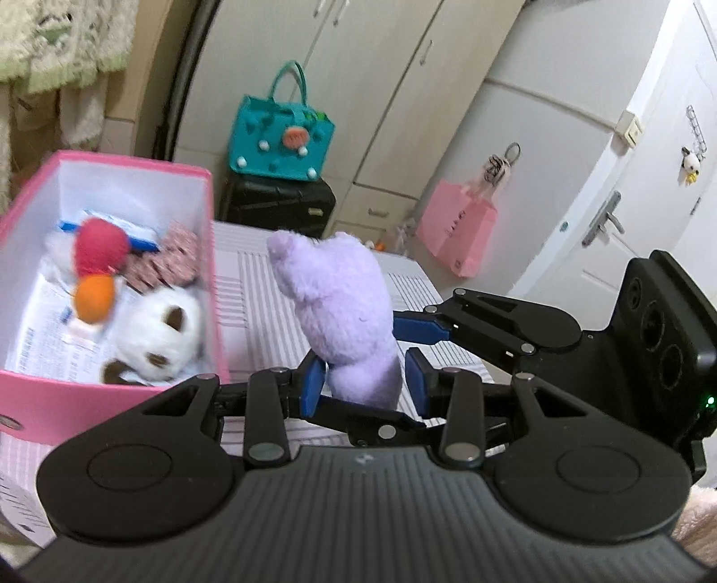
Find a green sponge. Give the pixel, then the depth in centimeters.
I can't see the green sponge here.

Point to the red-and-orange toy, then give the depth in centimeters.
(96, 268), 22.9 centimetres

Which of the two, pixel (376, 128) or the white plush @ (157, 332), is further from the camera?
Pixel (376, 128).

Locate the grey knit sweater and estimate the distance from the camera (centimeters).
This photo doesn't show any grey knit sweater.

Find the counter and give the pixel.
(255, 287)

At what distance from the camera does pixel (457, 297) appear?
About 20.1 centimetres.

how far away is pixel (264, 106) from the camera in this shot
About 89.4 centimetres.

